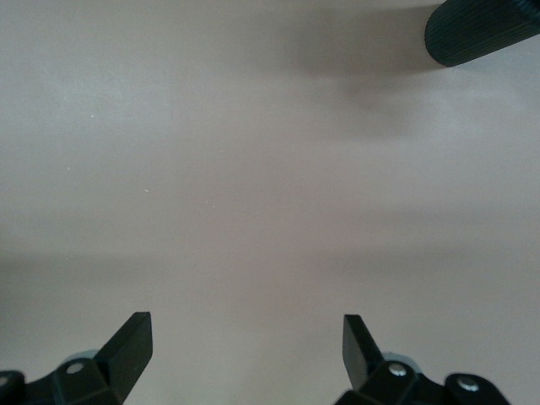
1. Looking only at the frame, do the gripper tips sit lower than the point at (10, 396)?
No.
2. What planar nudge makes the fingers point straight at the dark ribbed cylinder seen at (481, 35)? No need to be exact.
Shift 27 cm to the right and 24 cm up.
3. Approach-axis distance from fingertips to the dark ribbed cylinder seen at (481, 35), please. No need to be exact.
Estimated 26 cm.
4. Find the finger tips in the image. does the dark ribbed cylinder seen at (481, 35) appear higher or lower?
In the image, the dark ribbed cylinder seen at (481, 35) appears higher than the finger tips.
